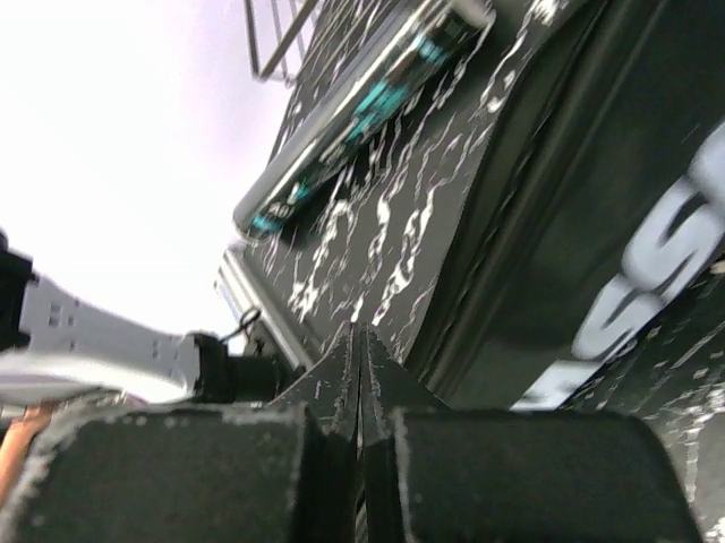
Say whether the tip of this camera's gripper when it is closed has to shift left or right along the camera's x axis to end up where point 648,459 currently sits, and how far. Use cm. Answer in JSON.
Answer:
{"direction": "right", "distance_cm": 2.2}

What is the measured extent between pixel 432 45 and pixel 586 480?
406 mm

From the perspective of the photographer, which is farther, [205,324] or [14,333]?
[205,324]

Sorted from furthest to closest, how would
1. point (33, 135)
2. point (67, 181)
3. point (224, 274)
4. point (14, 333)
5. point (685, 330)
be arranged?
point (224, 274) → point (67, 181) → point (33, 135) → point (14, 333) → point (685, 330)

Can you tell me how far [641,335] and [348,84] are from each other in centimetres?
33.4

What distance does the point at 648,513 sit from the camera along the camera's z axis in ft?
0.10

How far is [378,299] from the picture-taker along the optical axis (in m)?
0.45

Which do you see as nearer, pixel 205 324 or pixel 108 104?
pixel 108 104

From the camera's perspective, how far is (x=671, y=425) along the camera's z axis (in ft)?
0.78

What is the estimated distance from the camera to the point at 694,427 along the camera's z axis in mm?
231

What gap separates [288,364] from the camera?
1.828 feet

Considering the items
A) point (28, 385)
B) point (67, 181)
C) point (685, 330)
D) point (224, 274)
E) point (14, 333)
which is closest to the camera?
point (685, 330)

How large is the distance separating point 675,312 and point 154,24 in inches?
25.97

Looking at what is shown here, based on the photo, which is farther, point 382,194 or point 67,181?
point 67,181

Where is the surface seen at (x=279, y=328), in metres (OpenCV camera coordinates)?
(-0.117, 0.070, 0.592)

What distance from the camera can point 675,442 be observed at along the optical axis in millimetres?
236

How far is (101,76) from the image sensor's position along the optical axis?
57.7 cm

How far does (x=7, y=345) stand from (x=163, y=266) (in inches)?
19.30

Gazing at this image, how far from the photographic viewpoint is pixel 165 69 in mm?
606

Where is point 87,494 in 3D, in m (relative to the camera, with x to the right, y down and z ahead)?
(-0.019, 0.015, 0.030)

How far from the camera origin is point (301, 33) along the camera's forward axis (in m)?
0.66

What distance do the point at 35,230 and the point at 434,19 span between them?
2.017ft

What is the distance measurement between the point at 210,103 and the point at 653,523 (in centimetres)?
72.7

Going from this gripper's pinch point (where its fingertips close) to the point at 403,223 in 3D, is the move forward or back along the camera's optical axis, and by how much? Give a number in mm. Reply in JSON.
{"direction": "forward", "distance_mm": 284}

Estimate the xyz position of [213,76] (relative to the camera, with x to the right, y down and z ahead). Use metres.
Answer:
(-0.222, -0.290, 0.638)

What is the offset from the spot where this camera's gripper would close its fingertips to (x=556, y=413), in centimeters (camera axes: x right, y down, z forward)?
(1.7, -0.9, -11.5)

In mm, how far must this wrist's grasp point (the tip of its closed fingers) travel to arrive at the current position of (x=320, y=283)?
391
